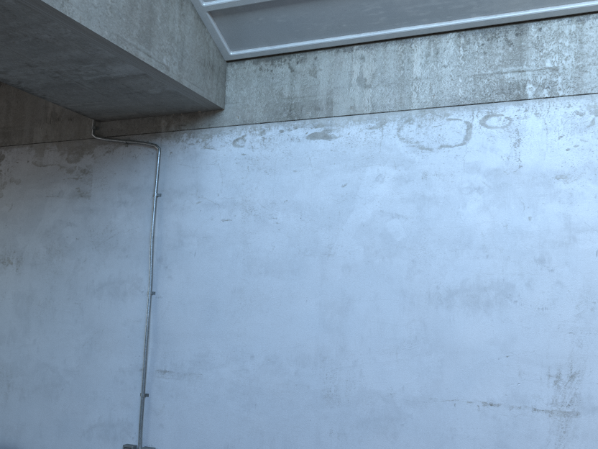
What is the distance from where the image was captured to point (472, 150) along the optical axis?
148 inches

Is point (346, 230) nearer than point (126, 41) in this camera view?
No

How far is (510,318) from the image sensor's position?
355 centimetres

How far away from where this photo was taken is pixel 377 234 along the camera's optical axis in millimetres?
3913

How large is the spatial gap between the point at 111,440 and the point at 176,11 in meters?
2.92

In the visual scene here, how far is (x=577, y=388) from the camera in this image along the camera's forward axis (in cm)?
338

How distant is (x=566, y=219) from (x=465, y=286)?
0.66 m

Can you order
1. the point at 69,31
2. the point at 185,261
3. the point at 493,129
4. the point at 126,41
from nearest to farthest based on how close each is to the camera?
1. the point at 69,31
2. the point at 126,41
3. the point at 493,129
4. the point at 185,261

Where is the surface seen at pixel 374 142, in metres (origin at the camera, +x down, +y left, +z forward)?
(-0.51, -0.48, 4.00)

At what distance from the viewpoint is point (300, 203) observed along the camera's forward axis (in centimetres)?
414

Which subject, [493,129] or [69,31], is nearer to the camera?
[69,31]

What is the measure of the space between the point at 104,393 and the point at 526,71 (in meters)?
3.52

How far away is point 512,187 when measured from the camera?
11.9 feet

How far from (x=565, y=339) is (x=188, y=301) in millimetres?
2387

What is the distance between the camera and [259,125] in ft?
14.2

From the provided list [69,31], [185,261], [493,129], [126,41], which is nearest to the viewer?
[69,31]

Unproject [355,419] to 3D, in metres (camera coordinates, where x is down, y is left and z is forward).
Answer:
(1.17, -0.34, 3.81)

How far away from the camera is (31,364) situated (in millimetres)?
4838

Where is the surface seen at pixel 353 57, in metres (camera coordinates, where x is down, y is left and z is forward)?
(-1.08, -0.36, 4.13)

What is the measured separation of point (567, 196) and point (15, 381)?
4.12 meters

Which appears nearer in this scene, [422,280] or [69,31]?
[69,31]

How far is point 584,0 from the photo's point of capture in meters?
3.55

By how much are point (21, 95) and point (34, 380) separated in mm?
2295
